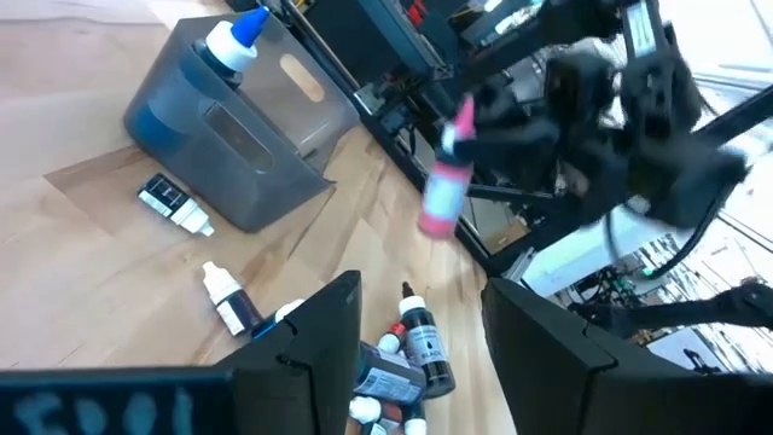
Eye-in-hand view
the white cap at (221, 284) distance from fingertips:
5.1 inches
Camera frame vertical offset sign from the gripper axis for the small dark food coloring bottle at (390, 378):
down
fingertips to the small dark food coloring bottle at (390, 378) along approach axis:
3.8 inches
